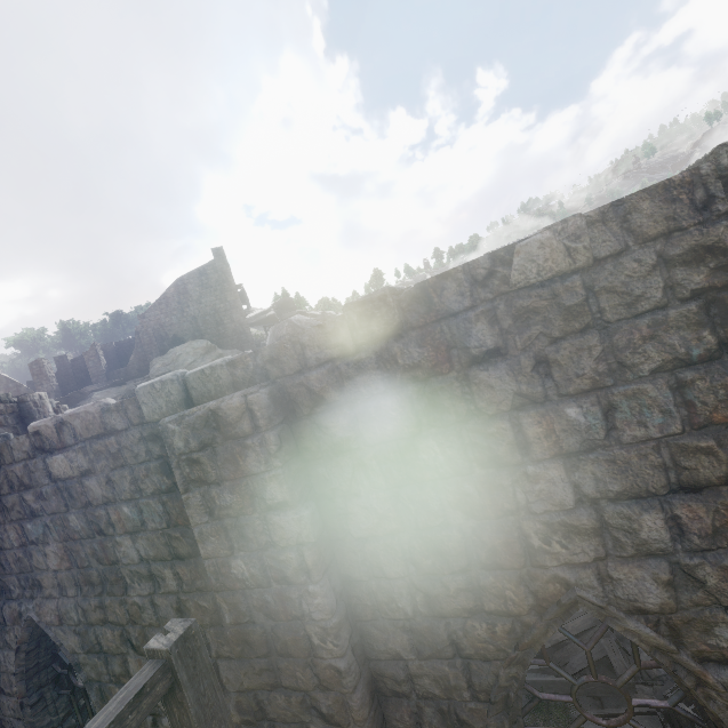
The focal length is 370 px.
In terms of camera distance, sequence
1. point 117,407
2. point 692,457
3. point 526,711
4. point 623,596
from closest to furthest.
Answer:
point 692,457 → point 623,596 → point 526,711 → point 117,407

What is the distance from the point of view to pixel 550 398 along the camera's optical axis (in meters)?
2.65

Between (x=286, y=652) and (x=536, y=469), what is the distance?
2.93 meters

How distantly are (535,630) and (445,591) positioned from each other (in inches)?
28.7

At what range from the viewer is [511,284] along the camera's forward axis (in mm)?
2624

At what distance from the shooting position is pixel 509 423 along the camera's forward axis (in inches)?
109

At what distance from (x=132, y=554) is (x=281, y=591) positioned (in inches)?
98.8

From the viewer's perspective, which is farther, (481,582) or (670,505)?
(481,582)

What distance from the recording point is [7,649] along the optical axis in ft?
19.3

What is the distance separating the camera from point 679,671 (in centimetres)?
267

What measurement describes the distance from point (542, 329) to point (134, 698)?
12.4ft

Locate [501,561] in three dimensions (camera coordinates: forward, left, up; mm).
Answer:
(2991, -1121, -1619)

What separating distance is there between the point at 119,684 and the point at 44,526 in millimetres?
2393

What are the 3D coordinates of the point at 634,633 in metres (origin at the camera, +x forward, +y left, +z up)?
(2.73, -2.02, -2.02)

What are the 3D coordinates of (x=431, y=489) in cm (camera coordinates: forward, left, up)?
(309, -57, -106)

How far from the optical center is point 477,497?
2.97m

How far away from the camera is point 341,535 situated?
3.49 m

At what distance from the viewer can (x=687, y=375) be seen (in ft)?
7.74

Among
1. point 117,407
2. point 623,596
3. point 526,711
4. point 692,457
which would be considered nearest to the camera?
point 692,457

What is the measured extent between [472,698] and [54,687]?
283 inches

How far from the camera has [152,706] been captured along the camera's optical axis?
2.56 m

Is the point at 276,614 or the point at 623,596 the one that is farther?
the point at 276,614
